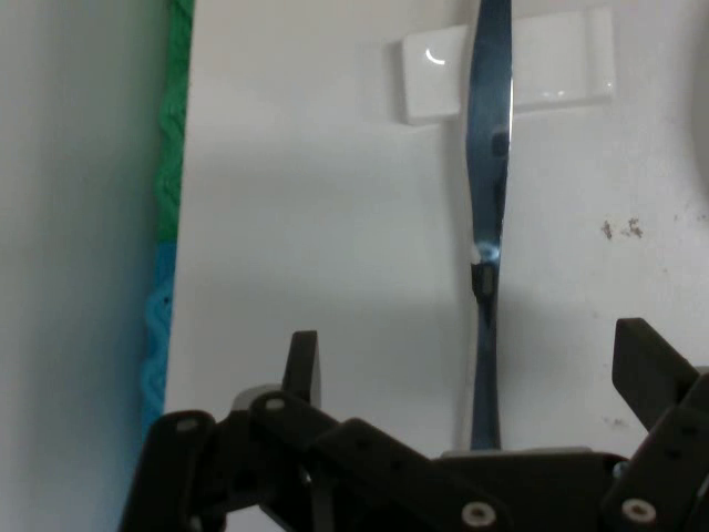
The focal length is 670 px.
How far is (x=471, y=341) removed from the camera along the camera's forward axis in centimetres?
26.5

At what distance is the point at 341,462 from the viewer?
0.107 metres

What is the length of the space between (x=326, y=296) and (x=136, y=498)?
175 mm

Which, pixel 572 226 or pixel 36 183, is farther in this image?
pixel 36 183

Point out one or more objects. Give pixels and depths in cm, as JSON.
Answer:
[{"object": "knife", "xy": [489, 201], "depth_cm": 25.4}]

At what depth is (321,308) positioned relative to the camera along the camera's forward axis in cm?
27.9

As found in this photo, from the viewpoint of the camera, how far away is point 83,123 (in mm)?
300

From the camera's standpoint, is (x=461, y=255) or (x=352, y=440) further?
(x=461, y=255)

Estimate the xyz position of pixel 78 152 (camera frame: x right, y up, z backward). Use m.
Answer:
(-0.123, 0.050, -0.299)

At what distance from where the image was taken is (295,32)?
10.79 inches

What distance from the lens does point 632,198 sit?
0.819 feet

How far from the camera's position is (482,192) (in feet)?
0.832

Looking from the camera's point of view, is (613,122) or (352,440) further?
(613,122)

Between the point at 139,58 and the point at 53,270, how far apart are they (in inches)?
4.32

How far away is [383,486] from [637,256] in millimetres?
185

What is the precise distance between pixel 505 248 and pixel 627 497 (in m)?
0.172

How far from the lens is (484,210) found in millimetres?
255

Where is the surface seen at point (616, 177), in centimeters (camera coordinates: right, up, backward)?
(9.7, 3.2, -25.0)
